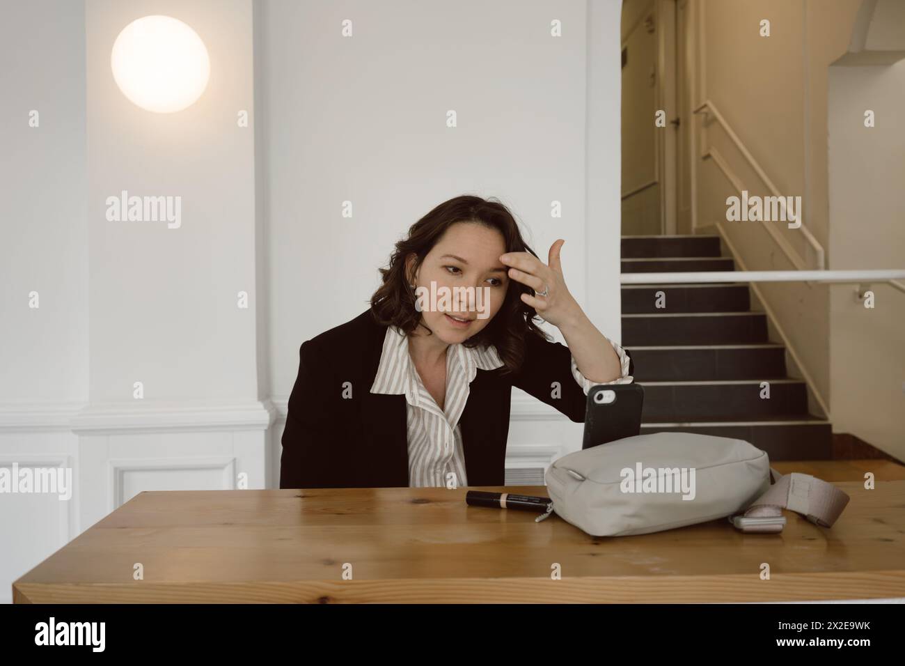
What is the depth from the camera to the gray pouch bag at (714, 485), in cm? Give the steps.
Edges: (551, 508), (848, 496)
Actual size parallel to the image plane ≈ 39.0 cm
Apparent size = √((848 − 551)² + (508 − 496)²) = 297 px
Focal length ≈ 680 px
Distance from the camera = focal length × actual size ÷ apparent size = 680 × 39.0 ÷ 297 = 89.3 cm
